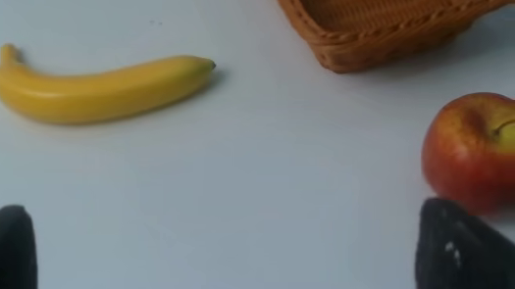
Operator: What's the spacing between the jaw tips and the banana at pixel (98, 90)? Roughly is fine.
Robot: I'd put it at 35 centimeters.
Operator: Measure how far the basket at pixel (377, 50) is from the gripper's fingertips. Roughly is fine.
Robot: Around 37 centimeters to the basket at pixel (377, 50).
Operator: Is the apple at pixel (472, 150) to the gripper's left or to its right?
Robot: Confirmed: right.
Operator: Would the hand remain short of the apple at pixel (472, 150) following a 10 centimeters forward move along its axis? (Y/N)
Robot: Y.
